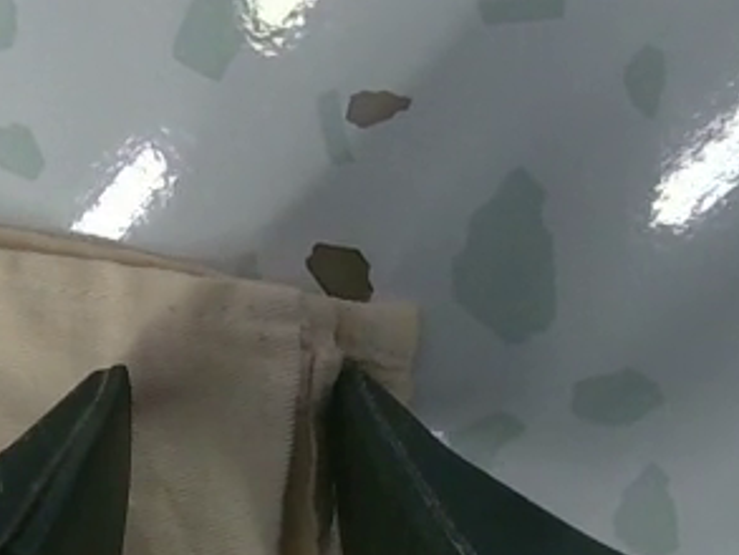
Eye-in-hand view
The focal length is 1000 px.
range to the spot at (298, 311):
14.8 cm
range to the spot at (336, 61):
13.6 cm
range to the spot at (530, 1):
12.9 cm
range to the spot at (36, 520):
8.5 cm
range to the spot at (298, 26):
13.5 cm
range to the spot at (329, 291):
14.8 cm
